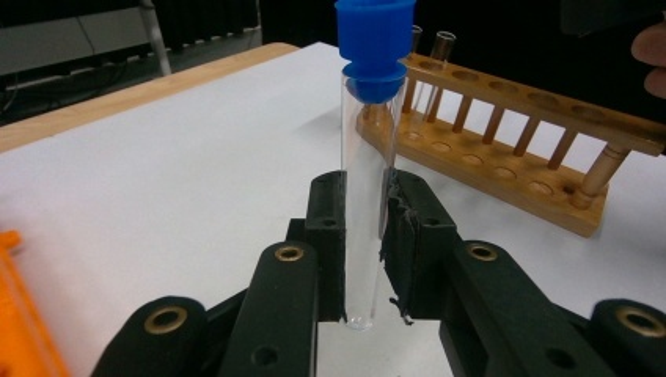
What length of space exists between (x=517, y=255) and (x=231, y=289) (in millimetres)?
203

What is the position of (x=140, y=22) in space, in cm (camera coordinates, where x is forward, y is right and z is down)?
(153.4, -87.4, -75.4)

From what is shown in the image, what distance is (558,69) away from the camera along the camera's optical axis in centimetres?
78.5

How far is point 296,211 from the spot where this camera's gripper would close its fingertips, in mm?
162

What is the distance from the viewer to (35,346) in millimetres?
166

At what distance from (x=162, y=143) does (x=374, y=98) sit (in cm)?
31.8

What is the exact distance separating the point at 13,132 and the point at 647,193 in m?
0.641

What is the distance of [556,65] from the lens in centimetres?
78.4

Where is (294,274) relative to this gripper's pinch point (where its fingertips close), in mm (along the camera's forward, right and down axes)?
(-49, -17, 9)

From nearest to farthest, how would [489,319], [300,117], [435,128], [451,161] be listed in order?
[489,319]
[451,161]
[435,128]
[300,117]

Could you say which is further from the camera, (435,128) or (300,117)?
(300,117)

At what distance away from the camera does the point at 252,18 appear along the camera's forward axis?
7.829ft

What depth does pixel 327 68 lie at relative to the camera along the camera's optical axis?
0.491 meters

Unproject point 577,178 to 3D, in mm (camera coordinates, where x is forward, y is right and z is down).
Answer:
(299, 216, -9)

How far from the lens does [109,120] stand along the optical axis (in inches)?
14.11

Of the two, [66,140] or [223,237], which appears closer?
[223,237]

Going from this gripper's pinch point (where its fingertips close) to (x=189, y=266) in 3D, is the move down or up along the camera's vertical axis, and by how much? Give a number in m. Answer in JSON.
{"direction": "down", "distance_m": 0.044}

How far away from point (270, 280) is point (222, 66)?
529 millimetres

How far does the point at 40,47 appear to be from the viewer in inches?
51.73

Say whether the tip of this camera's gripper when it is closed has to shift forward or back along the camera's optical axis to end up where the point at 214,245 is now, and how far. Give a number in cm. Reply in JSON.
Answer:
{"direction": "forward", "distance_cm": 12.8}

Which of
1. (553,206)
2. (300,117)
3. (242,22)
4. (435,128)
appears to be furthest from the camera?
(242,22)

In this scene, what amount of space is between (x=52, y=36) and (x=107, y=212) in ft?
5.048

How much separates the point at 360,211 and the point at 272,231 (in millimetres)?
181

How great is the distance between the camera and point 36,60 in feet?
4.341

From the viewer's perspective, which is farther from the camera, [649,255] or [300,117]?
[300,117]

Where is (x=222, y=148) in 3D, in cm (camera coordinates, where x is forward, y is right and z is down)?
(32.9, -10.7, -3.9)

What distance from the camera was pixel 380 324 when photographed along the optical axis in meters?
0.203
